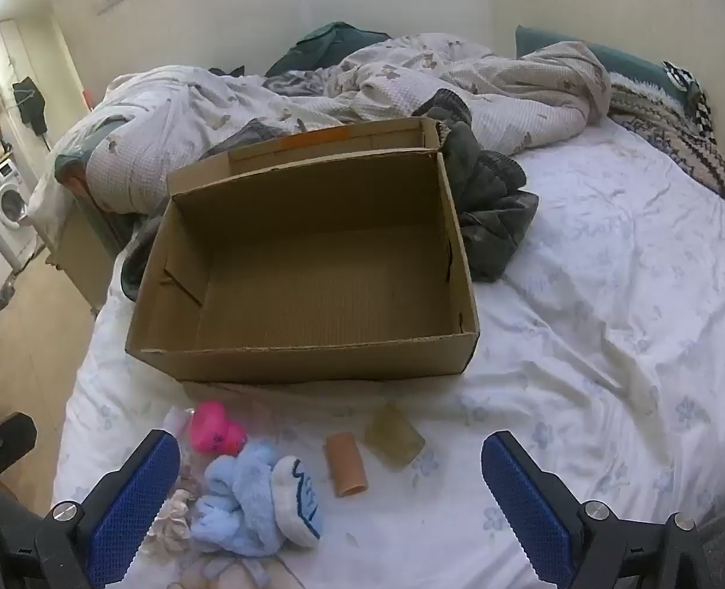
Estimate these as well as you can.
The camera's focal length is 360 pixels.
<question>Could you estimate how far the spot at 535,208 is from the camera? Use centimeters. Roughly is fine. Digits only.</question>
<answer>39</answer>
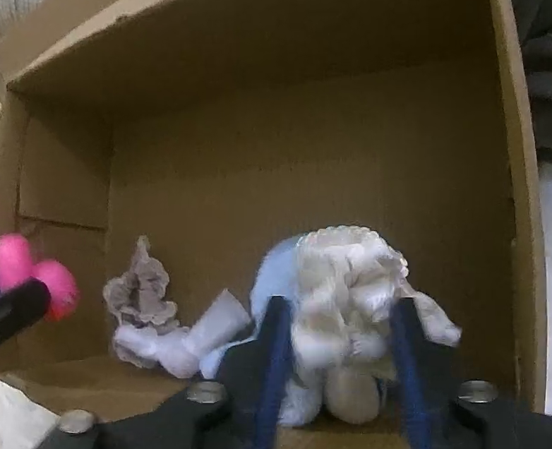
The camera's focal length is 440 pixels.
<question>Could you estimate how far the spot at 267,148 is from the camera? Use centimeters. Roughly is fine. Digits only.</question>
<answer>25</answer>
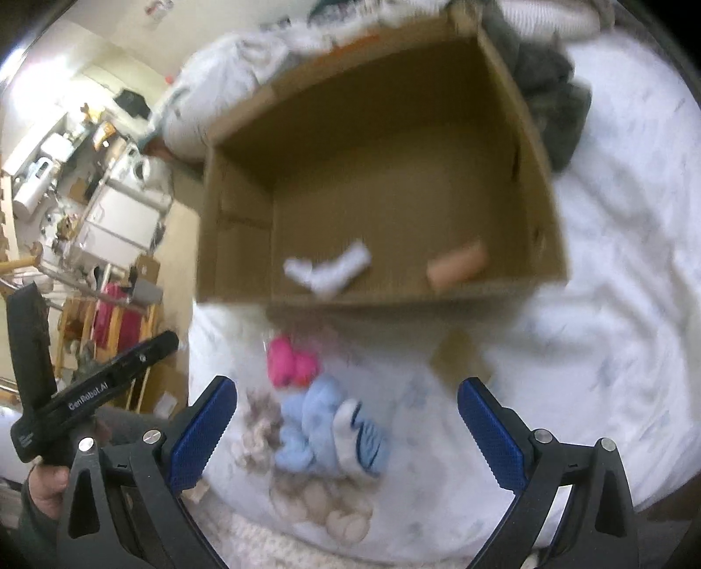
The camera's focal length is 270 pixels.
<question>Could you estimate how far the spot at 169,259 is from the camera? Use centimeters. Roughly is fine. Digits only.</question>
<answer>175</answer>
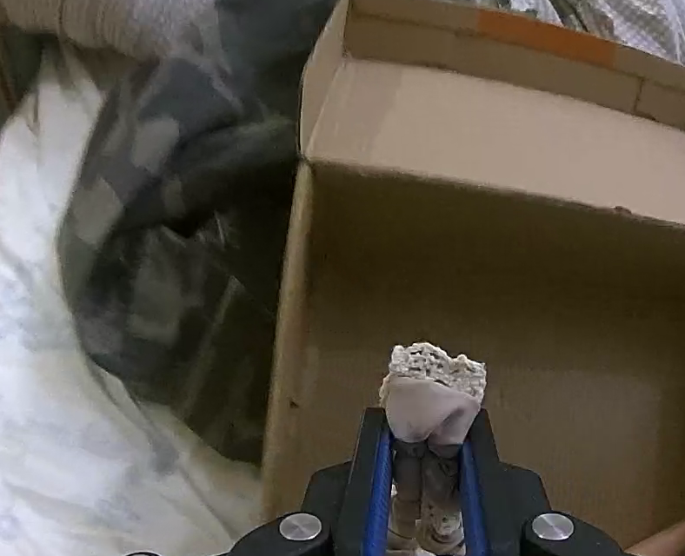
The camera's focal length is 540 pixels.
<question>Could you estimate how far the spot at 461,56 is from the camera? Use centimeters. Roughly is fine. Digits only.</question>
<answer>33</answer>
